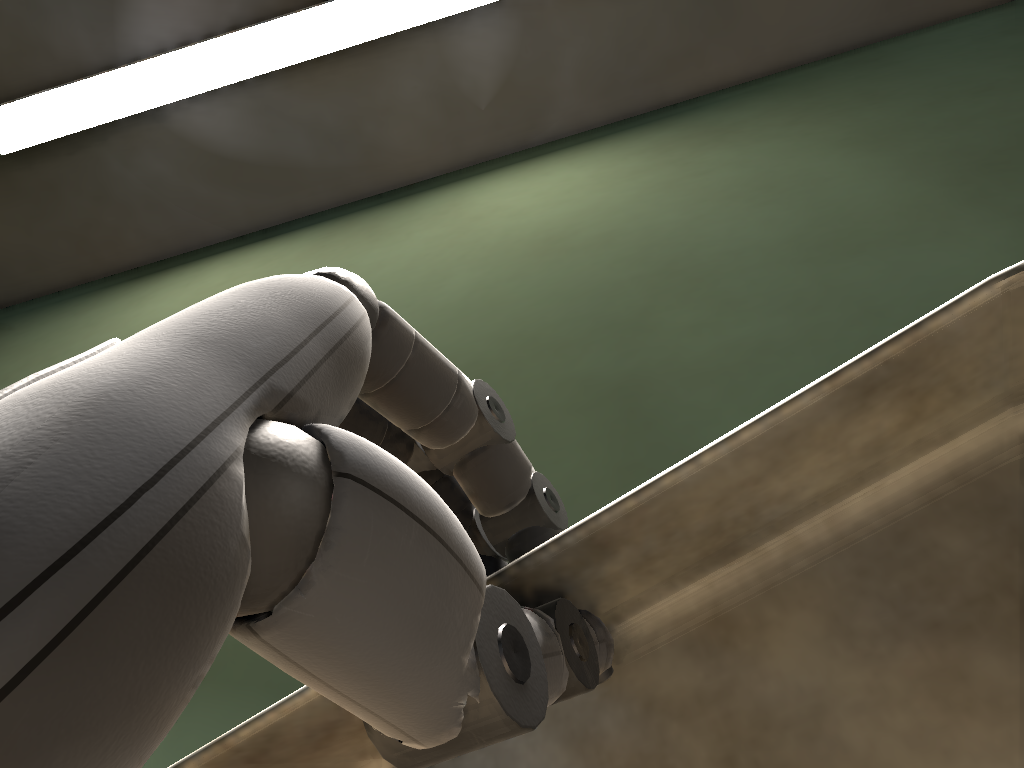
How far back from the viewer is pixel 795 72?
52.40 inches

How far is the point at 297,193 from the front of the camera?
136.9cm

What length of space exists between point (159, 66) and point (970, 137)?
121.7 centimetres

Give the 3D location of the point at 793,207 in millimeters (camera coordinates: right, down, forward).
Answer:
(344, -215, 861)

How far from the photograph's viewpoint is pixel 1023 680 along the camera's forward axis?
128 millimetres

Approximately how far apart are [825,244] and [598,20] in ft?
2.428

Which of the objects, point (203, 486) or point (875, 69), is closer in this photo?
point (203, 486)

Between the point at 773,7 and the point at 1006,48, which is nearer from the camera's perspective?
the point at 1006,48

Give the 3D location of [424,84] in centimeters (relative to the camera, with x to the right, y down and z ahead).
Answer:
(-16.1, -55.0, 129.5)

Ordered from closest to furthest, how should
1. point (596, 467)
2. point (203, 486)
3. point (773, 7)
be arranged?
1. point (203, 486)
2. point (596, 467)
3. point (773, 7)

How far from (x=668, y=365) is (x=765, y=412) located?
1.765 ft

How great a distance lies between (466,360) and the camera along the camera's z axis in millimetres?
762

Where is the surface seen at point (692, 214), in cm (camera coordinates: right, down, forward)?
(23.6, -22.1, 92.2)

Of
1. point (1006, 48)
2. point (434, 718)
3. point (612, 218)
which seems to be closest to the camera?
point (434, 718)

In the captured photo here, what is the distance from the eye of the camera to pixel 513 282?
0.893 metres

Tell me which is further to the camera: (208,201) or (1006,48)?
(208,201)

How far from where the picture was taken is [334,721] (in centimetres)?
17.1

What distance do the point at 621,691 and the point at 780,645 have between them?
0.039 meters

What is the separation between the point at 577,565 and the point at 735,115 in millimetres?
1234

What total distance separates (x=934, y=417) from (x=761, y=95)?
1293 millimetres

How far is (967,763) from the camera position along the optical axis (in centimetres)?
12.7

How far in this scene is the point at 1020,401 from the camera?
14.6 cm

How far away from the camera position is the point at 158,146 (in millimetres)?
1294
